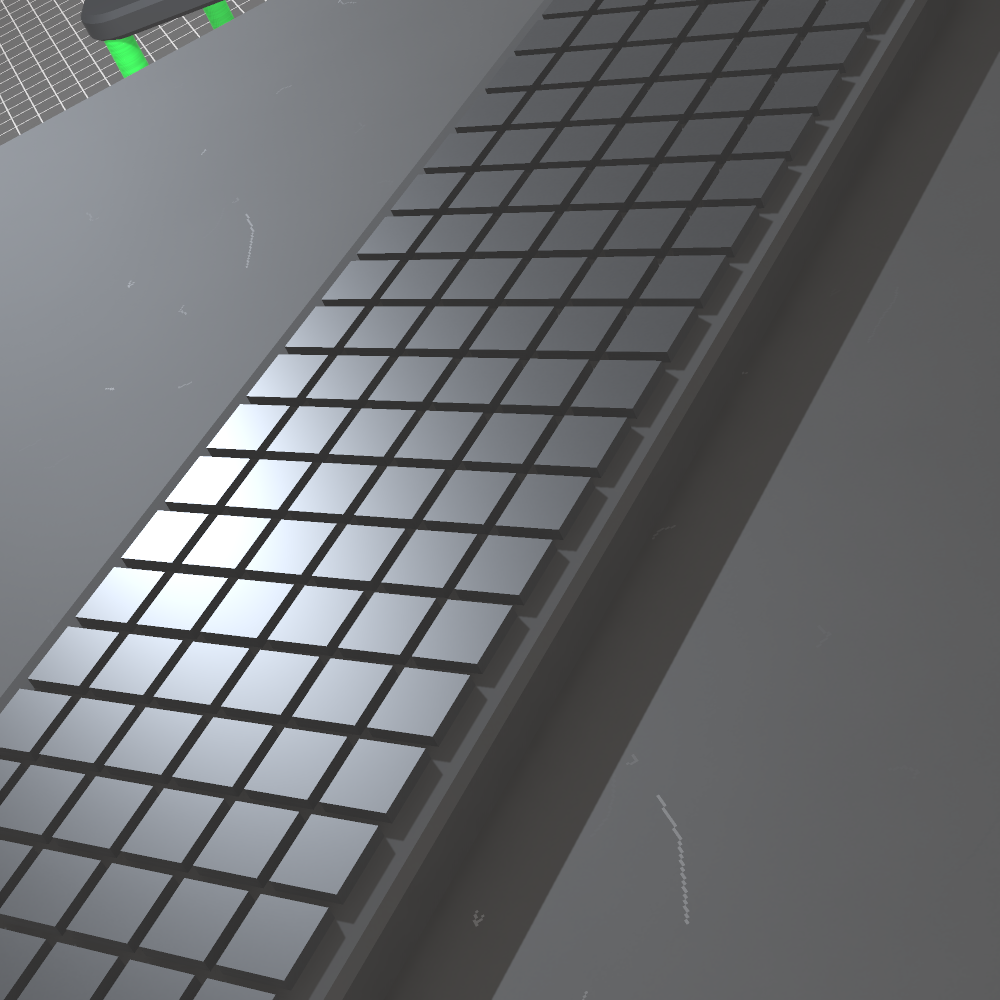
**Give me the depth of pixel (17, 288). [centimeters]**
64.9 centimetres

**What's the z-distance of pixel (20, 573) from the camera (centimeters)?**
52.8 centimetres

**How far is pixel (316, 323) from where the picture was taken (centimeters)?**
53.3 centimetres

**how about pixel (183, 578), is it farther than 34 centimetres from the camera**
yes

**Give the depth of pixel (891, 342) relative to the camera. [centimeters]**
46.9 centimetres

